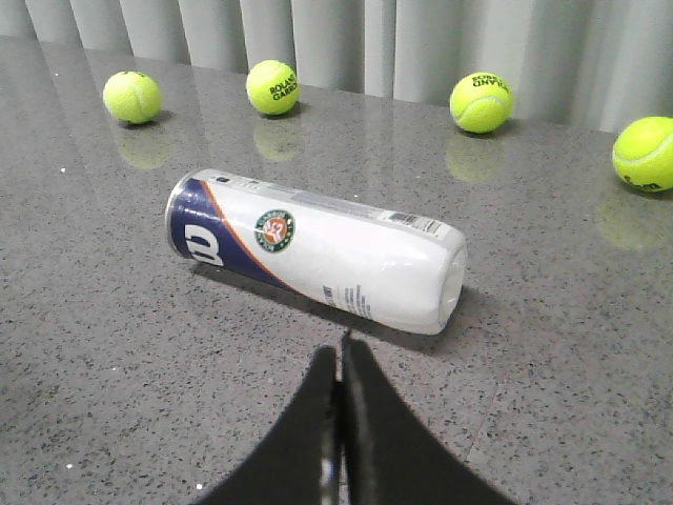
Input: Point to the can, then give the depth in inches.
Output: (315, 250), 12.5 inches
Input: How far from the camera would you say the spot at pixel (222, 375) is?
Output: About 12.7 inches.
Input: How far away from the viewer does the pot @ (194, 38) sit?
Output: This image doesn't seem to have a pot in it.
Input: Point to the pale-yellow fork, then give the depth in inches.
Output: I can't spot any pale-yellow fork.
